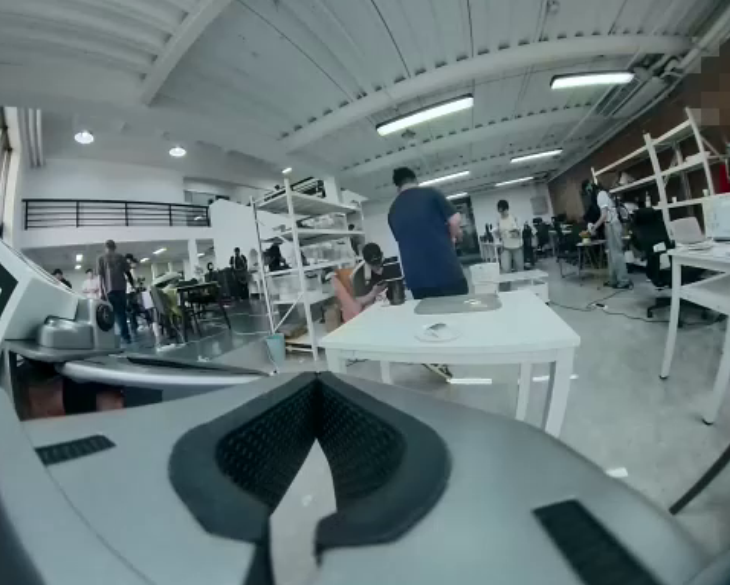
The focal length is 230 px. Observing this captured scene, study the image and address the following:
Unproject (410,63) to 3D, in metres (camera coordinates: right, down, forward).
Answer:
(0.589, -2.322, 1.735)

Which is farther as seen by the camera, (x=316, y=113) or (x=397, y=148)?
(x=397, y=148)

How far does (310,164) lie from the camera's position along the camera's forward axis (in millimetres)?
3481

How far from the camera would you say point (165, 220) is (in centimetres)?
571.6

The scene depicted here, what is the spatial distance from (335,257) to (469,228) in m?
4.807

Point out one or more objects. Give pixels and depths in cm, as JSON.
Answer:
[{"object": "plate", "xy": [439, 329], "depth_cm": 75.1}]

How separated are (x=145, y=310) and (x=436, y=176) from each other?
7.159 meters

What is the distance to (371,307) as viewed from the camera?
4.241ft

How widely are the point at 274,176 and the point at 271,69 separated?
6100 millimetres

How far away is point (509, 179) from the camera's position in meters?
5.301

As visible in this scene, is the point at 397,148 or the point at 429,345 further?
the point at 397,148

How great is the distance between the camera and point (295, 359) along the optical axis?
2541 millimetres

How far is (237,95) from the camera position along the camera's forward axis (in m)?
1.626

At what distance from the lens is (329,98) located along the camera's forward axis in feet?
6.906

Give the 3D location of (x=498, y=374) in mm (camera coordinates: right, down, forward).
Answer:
(1042, 651, 1718)

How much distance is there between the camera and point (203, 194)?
694.3cm

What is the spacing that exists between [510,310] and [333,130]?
9.387 feet

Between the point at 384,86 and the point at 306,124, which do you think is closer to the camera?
the point at 384,86
